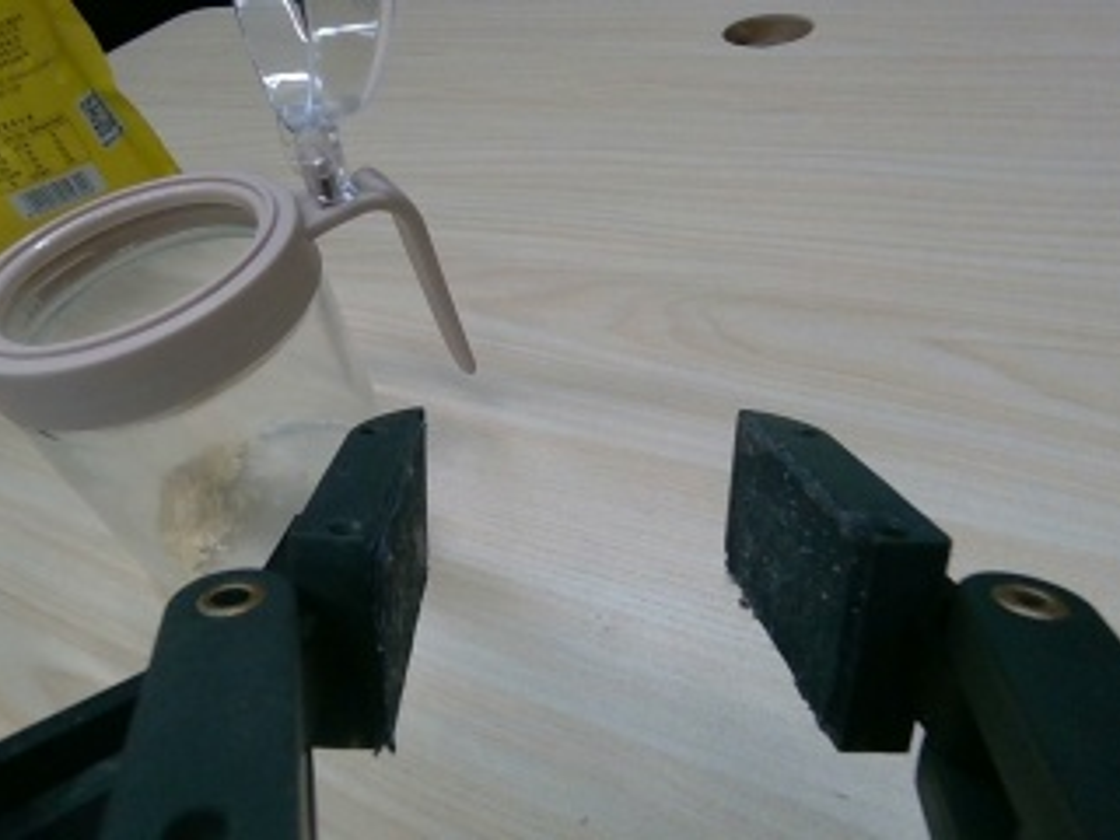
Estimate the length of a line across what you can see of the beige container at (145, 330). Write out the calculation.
Actual size ≈ 9.9 cm
Opposite edges: (61, 472), (384, 176)
Apparent size = sqrt((384 - 61)^2 + (472 - 176)^2) = 438 px
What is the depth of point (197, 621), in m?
0.066
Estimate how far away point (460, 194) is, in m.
0.357
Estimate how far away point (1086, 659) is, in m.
0.061
